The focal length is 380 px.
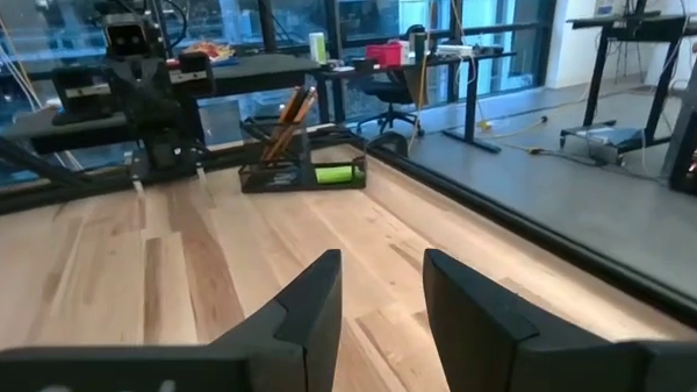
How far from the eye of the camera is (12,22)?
9.014ft

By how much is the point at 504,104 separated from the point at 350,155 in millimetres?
4124

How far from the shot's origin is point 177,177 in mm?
681

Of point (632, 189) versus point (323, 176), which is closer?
point (323, 176)

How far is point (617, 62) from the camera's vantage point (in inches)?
175.05

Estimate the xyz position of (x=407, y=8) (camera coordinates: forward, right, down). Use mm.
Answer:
(3792, 594, -1891)

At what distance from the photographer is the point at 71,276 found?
0.428 metres

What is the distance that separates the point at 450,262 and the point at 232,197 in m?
0.545

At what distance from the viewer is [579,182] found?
8.059 ft

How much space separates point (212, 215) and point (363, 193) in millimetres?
223

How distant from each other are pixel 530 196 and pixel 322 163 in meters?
2.048

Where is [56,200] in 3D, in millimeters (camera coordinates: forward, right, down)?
(620, -480, 8)

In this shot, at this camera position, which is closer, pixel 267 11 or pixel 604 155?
pixel 267 11

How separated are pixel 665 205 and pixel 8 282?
2791 millimetres

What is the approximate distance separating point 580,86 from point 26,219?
5753 millimetres

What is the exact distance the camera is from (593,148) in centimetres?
278.9

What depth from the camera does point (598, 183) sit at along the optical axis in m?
2.421

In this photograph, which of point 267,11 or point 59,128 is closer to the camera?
point 59,128

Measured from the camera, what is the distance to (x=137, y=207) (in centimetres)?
58.4

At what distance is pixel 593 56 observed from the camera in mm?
4827

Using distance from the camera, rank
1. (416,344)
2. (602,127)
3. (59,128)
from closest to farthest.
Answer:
(416,344), (59,128), (602,127)

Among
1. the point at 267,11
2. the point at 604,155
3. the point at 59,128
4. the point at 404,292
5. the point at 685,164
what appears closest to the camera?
the point at 404,292

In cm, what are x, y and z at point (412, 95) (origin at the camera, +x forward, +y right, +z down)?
(326.9, 56.2, -86.8)
